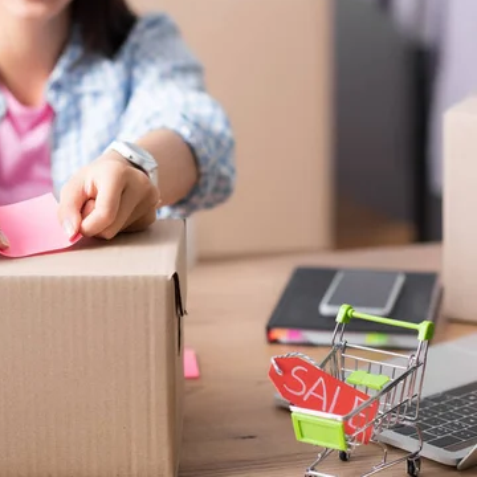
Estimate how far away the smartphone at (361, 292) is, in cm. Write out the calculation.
Edges: (325, 291), (400, 291)
Physical span across the line of sight ≈ 8.1 cm
Span in pixels = 400 - 325 = 75 px
Focal length ≈ 1930 px
Distance from the camera = focal length * physical span / span in pixels = 1930 * 8.1 / 75 = 208.4 cm
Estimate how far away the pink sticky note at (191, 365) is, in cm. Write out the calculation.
Edges: (190, 348), (192, 379)
Physical span across the line of sight ≈ 3.1 cm
Span in pixels = sqrt((192 - 190)^2 + (379 - 348)^2) = 31 px
Distance from the camera = focal length * physical span / span in pixels = 1930 * 3.1 / 31 = 193.0 cm
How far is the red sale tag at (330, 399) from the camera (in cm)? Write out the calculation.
Edges: (270, 365), (373, 426)
Physical span across the line of sight ≈ 10.0 cm
Span in pixels = sqrt((373 - 270)^2 + (426 - 365)^2) = 120 px
Distance from the camera = focal length * physical span / span in pixels = 1930 * 10.0 / 120 = 160.8 cm
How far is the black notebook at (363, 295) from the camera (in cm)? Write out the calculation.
Edges: (275, 303), (439, 310)
Physical span across the line of sight ≈ 17.2 cm
Span in pixels = sqrt((439 - 275)^2 + (310 - 303)^2) = 164 px
Distance from the camera = focal length * physical span / span in pixels = 1930 * 17.2 / 164 = 202.4 cm
